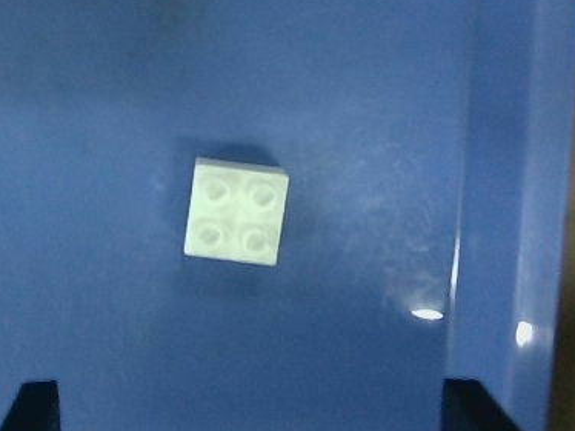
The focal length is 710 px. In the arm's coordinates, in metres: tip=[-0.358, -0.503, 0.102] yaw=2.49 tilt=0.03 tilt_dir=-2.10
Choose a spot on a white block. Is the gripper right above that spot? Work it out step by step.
White block: at (237, 200)
Spot straight below the gripper: (235, 266)
Gap right in the image ≈ 0.000 m
Gap up in the image ≈ 0.029 m
Image right, in the arm's axes = (cos(yaw), sin(yaw)) = (cos(2.49), sin(2.49)) = (-0.795, 0.606)
Image up, in the arm's axes = (-sin(yaw), cos(yaw)) = (-0.606, -0.795)
Move = gap right × image right + gap up × image up = 0.000 × (-0.795, 0.606) + 0.029 × (-0.606, -0.795) = (-0.018, -0.023) m
Goal = tip + move = (-0.358, -0.503) + (-0.018, -0.023) = (-0.376, -0.526) m
Distance to move = √((-0.018)² + (-0.023)²) = 0.029 m
Lined up (within 0.02 m)? 0.029 ≥ 0.02, so no
